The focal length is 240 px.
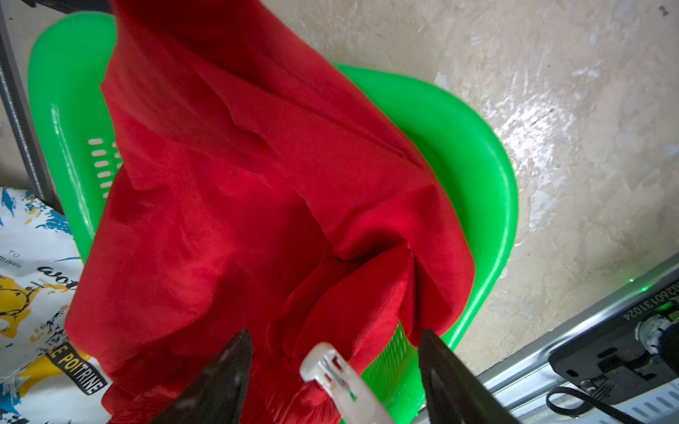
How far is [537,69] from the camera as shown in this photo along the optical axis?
15.4 cm

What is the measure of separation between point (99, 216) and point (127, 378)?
14.9 centimetres

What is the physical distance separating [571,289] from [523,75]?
0.17 metres

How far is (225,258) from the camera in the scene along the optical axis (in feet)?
0.69

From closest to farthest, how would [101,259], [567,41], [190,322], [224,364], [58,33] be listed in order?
1. [224,364]
2. [58,33]
3. [567,41]
4. [101,259]
5. [190,322]

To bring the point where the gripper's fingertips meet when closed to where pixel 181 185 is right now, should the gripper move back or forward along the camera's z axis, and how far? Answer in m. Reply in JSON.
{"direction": "forward", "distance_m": 0.087}

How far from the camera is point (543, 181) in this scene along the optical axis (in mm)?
178

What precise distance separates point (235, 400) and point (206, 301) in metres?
0.16

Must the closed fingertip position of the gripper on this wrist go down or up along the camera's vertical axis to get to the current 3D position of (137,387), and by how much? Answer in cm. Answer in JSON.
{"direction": "down", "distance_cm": 10.4}

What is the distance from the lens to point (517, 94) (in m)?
0.16

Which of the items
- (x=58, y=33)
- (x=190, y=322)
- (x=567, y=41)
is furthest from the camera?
(x=190, y=322)

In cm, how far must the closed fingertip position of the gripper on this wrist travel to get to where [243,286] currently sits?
15.3

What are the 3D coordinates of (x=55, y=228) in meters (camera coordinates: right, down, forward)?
(-0.375, 0.023, 0.318)

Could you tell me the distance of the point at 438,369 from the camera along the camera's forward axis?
79 millimetres

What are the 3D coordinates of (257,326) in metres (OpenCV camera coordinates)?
(-0.072, 0.099, 0.218)

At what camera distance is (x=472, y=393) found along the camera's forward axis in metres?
0.06

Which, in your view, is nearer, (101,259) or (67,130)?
(67,130)

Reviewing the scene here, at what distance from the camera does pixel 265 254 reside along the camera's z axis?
20.8cm

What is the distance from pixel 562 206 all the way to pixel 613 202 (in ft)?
0.10

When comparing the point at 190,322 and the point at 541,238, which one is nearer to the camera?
the point at 541,238

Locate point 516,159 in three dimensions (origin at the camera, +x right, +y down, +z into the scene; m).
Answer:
(0.134, -0.035, 0.177)

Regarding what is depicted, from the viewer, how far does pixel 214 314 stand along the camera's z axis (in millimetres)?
228

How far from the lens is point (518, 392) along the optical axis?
0.853ft

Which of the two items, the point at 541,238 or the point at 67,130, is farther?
the point at 541,238

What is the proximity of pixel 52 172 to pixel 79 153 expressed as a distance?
0.081 ft

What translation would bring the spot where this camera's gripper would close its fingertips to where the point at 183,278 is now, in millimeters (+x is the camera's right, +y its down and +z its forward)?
(-131, 5, 109)

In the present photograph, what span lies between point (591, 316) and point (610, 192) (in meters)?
0.11
